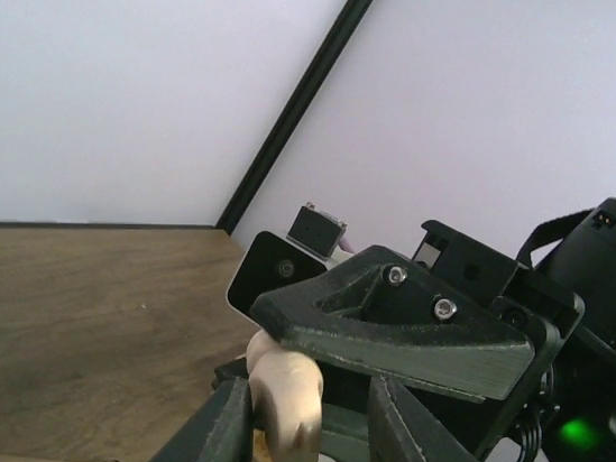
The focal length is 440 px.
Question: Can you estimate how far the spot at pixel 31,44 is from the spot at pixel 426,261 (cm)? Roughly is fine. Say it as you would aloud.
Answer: fifty-two centimetres

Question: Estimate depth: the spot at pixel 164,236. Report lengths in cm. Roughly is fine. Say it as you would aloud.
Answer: seventy-six centimetres

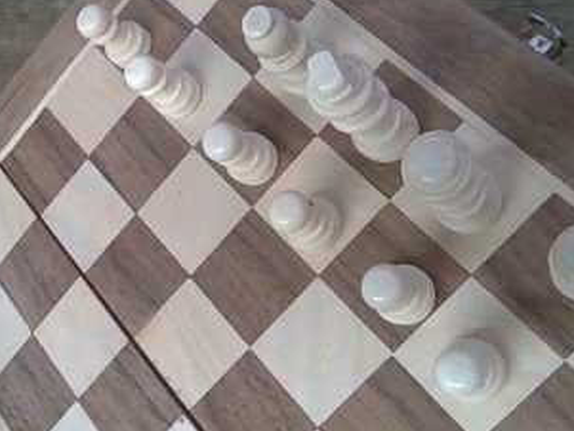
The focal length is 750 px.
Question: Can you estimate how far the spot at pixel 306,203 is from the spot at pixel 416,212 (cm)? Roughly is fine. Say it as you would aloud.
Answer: three centimetres

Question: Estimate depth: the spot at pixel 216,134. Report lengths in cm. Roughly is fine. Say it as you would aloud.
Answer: twenty-one centimetres

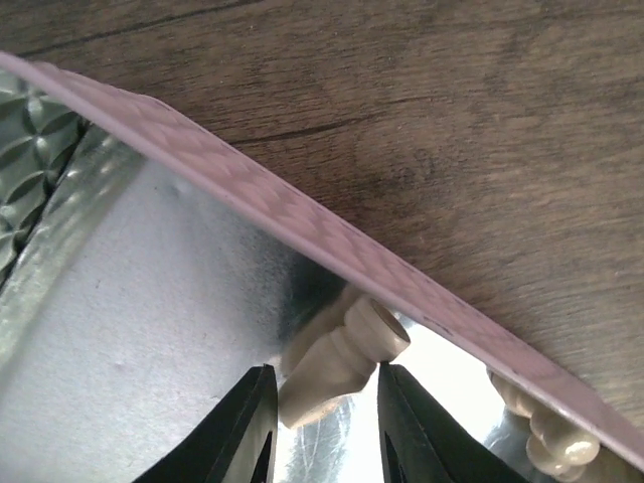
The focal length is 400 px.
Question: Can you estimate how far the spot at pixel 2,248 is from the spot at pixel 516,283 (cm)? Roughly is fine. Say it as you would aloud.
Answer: fourteen centimetres

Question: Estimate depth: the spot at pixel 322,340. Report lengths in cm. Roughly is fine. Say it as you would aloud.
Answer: ten centimetres

